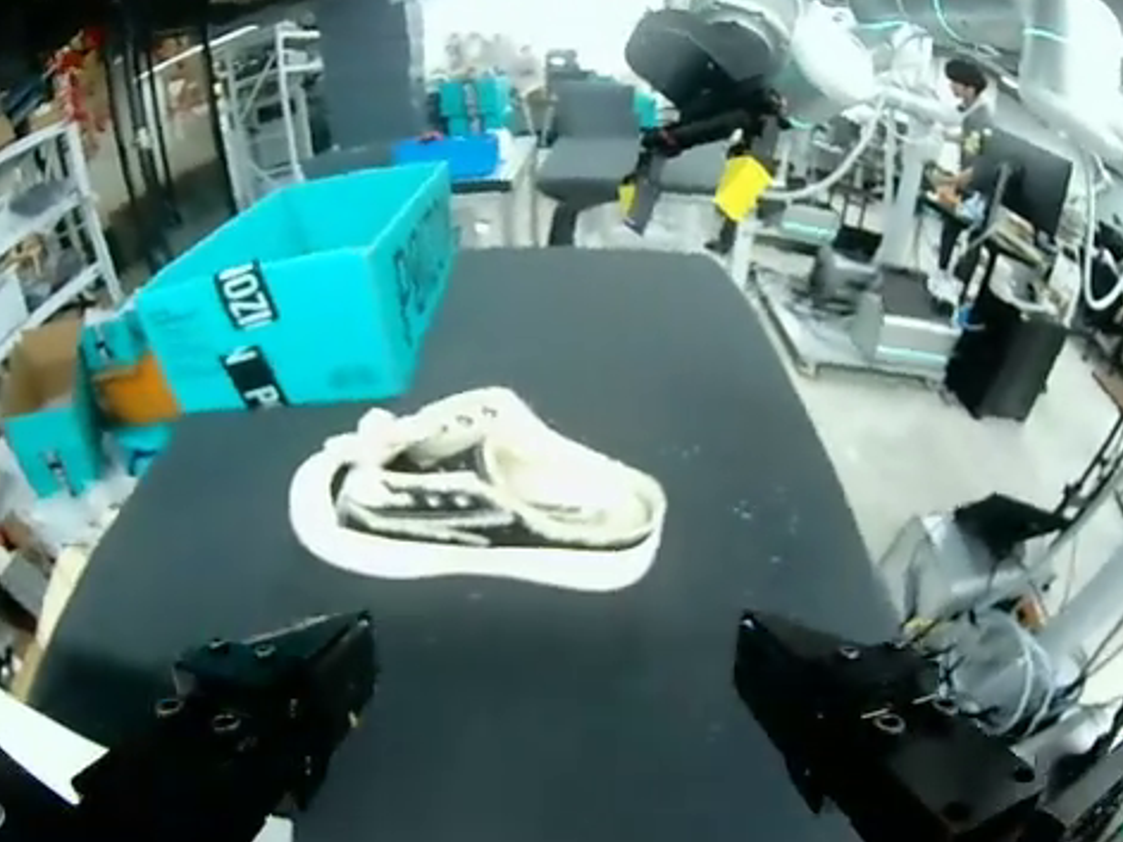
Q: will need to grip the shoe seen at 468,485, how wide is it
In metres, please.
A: 0.121 metres
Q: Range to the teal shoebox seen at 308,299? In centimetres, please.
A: 39.4 centimetres
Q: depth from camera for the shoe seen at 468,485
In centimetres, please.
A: 26.3 centimetres
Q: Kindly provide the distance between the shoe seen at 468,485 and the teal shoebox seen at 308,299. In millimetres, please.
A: 263 millimetres
